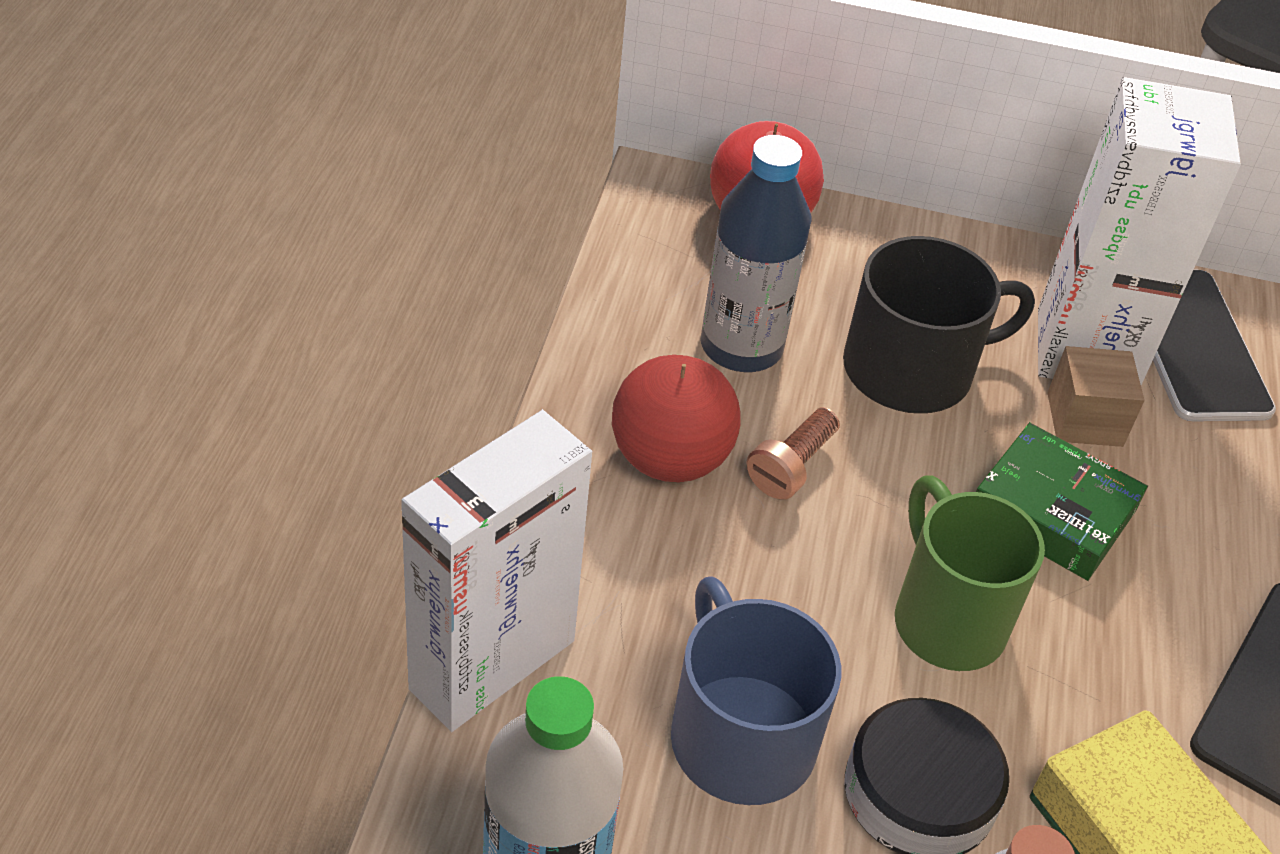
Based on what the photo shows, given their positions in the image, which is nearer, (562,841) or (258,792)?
(562,841)

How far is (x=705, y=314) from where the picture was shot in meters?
1.10

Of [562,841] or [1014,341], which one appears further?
[1014,341]

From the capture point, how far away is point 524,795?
0.73m

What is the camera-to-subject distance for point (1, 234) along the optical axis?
7.028 feet

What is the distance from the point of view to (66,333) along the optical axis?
2.03 meters

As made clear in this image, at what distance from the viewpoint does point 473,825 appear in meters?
0.86

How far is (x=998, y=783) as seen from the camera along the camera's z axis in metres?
0.87

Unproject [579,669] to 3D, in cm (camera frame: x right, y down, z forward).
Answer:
(-3.5, 14.0, 93.4)

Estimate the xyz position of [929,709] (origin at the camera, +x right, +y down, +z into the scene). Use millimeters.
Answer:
(160, 156, 894)

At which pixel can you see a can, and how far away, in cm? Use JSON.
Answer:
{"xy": [926, 777], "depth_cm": 86.5}

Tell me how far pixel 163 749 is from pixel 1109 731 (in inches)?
42.37

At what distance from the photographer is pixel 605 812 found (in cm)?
74.3

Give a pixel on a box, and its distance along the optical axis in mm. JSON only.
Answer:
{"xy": [1066, 497], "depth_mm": 1020}

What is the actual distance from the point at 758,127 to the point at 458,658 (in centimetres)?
50.0

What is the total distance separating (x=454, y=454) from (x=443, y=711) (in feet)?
3.52

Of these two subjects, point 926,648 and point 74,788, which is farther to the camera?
point 74,788

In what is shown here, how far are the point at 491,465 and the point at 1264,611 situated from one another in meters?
0.50

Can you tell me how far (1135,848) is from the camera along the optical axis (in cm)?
84.0
